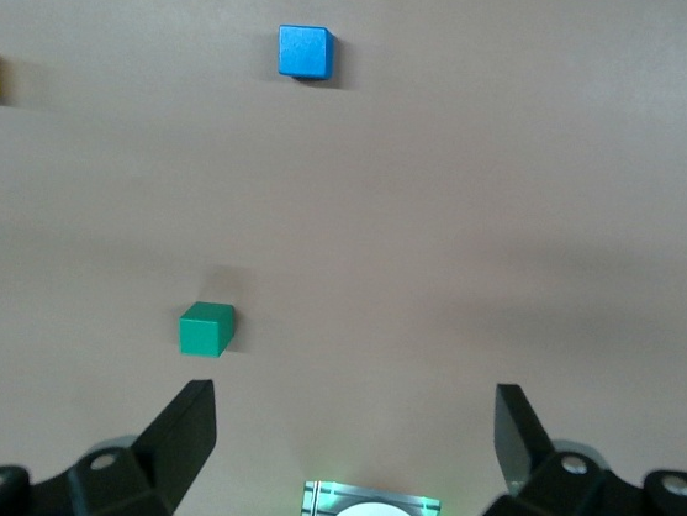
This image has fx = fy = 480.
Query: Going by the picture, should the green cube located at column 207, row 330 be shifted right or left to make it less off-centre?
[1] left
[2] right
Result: 2
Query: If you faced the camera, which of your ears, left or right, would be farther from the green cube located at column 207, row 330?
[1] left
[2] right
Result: 1
